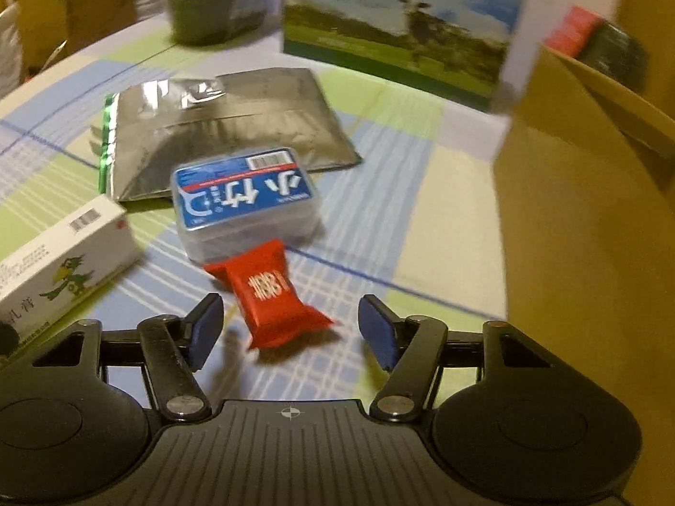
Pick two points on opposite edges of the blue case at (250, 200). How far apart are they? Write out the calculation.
Physical size ≈ 8.2 cm
Edges: (176, 219), (312, 185)
Size in pixels = sqrt((312 - 176)^2 + (219 - 185)^2) = 140 px
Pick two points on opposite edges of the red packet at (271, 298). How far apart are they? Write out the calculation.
Physical size ≈ 5.2 cm
Edges: (245, 253), (295, 339)
Size in pixels = sqrt((295 - 245)^2 + (339 - 253)^2) = 99 px
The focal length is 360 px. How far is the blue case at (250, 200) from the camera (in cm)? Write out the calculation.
Depth = focal length * physical size / size in pixels = 360 * 8.2 / 140 = 21.1 cm
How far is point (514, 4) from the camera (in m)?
0.276
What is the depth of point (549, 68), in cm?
18.8
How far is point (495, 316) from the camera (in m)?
0.190
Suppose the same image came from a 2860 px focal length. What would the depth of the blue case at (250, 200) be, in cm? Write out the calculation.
Depth = focal length * physical size / size in pixels = 2860 * 8.2 / 140 = 167.5 cm
